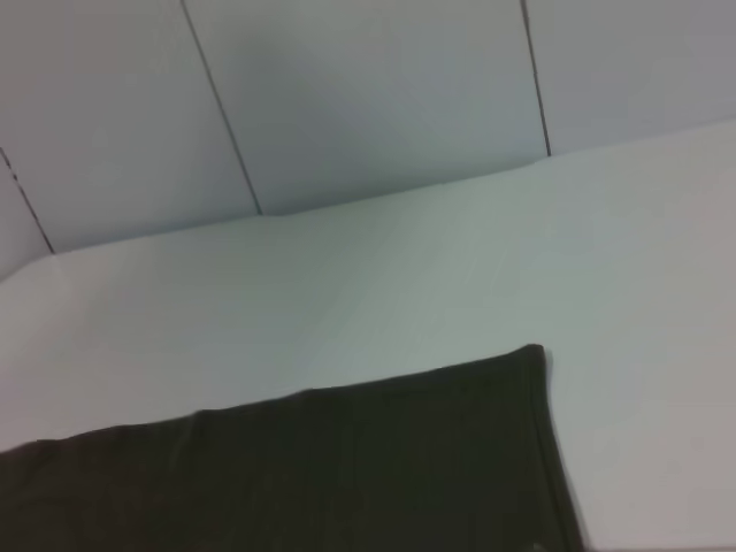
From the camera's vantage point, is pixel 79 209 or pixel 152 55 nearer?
pixel 152 55

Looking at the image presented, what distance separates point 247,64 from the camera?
2.845 feet

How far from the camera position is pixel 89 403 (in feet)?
1.986

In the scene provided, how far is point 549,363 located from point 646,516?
14.5 cm

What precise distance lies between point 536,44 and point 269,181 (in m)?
0.378

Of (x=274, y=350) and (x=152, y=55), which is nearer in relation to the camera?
(x=274, y=350)

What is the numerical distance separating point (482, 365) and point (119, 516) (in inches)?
10.12

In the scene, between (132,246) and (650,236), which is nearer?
(650,236)

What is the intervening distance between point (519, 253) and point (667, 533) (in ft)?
1.134

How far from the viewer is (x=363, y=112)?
85.9cm

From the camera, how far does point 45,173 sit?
102.4cm

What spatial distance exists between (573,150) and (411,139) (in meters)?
0.195

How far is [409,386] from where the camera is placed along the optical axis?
1.597 ft

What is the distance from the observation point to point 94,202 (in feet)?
3.365

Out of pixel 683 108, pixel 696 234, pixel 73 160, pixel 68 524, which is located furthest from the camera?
pixel 73 160

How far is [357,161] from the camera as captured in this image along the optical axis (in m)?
0.891

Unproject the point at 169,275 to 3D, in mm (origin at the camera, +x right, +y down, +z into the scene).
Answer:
(-249, -4, 851)

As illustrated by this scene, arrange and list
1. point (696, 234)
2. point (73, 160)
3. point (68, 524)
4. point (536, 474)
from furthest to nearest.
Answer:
point (73, 160), point (696, 234), point (68, 524), point (536, 474)

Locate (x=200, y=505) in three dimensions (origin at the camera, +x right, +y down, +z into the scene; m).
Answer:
(-0.107, 0.140, 0.433)

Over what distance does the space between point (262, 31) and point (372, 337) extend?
18.14 inches

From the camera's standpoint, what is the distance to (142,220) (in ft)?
3.340

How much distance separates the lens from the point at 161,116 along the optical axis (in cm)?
93.1

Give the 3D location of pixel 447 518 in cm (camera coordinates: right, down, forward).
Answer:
(3.8, 12.5, 36.5)
